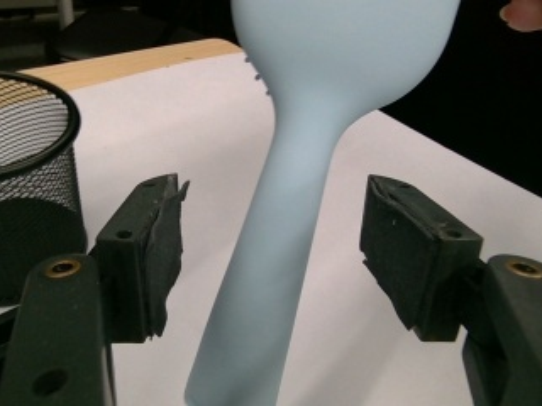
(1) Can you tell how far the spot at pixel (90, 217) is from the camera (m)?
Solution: 0.256
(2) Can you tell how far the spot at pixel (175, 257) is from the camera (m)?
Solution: 0.098
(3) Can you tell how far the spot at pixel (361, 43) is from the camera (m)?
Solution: 0.108
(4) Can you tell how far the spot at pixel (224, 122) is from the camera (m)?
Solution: 0.387
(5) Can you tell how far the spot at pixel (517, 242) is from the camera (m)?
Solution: 0.362
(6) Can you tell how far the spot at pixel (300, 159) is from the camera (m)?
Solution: 0.115
